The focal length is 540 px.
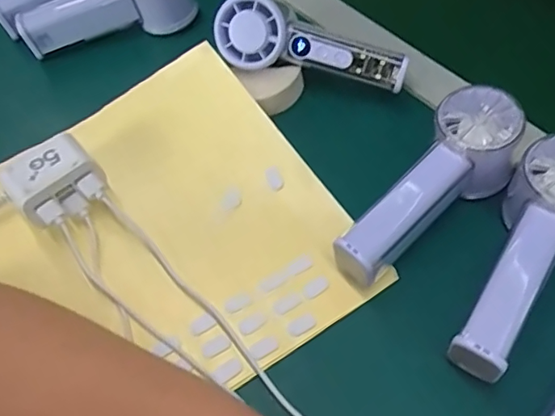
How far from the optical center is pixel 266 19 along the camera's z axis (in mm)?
408

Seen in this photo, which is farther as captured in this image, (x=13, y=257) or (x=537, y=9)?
(x=537, y=9)

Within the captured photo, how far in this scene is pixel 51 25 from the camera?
474 millimetres

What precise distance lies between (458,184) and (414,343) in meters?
0.10

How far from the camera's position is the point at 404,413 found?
301mm

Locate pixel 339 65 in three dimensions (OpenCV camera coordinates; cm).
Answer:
(4.9, -11.2, 41.6)

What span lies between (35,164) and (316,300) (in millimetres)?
213

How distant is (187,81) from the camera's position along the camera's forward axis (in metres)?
0.43

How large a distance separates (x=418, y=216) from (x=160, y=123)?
221mm

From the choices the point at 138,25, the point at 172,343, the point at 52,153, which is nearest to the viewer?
the point at 172,343

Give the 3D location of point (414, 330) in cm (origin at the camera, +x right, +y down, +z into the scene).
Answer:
(8.2, 7.3, 31.9)

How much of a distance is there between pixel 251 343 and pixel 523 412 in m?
0.16

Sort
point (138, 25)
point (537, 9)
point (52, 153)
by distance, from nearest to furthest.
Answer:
1. point (52, 153)
2. point (138, 25)
3. point (537, 9)

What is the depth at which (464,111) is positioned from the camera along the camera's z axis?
34.8 cm

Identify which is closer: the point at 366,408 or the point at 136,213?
the point at 366,408

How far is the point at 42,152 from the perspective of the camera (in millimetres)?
381

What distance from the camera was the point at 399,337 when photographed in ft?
1.04

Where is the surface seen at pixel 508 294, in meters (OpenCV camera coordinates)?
(0.127, 0.047, 0.289)

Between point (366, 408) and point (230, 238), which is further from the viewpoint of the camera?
point (230, 238)

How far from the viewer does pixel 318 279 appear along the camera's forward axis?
1.126ft

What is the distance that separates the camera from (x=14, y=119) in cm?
98.1

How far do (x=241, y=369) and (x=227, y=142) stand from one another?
0.17 meters

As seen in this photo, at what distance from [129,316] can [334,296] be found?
128mm
